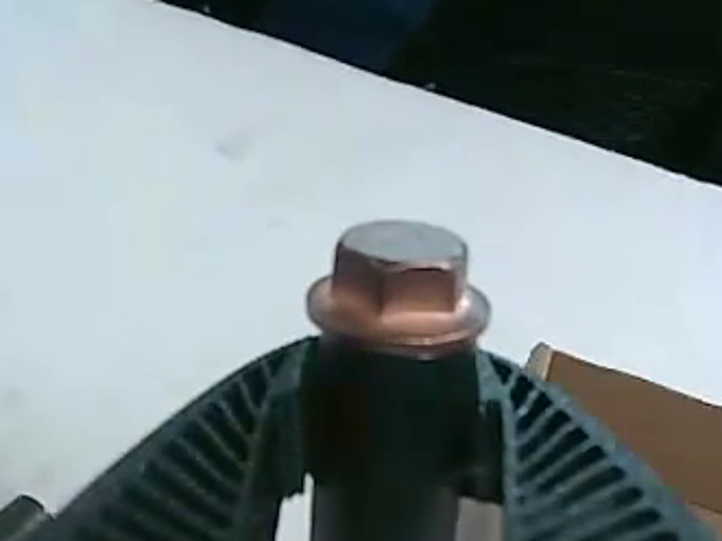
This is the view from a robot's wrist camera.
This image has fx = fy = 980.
> what is distance of point x=699, y=358 to the camera
A) 31.4 inches
B) 17.7 inches
B)
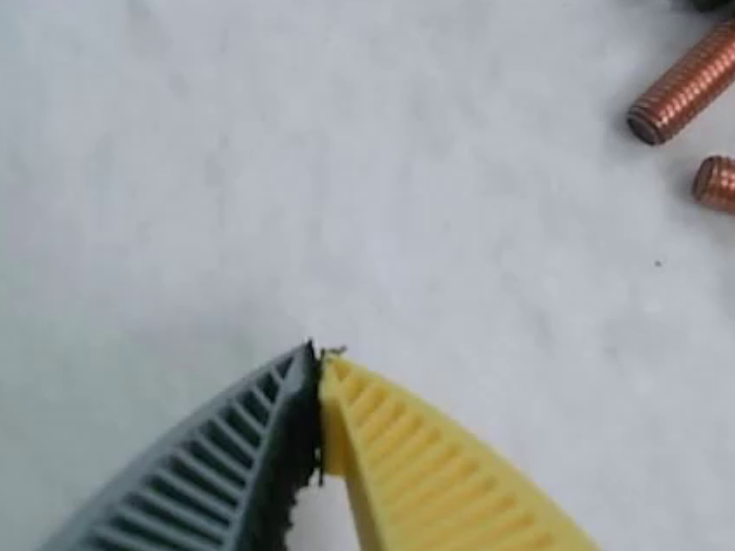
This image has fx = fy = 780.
> what is distance of point x=214, y=499 to the camera
A) 6.0 inches
B) 9.4 inches
C) 3.8 inches
D) 14.8 inches
C)
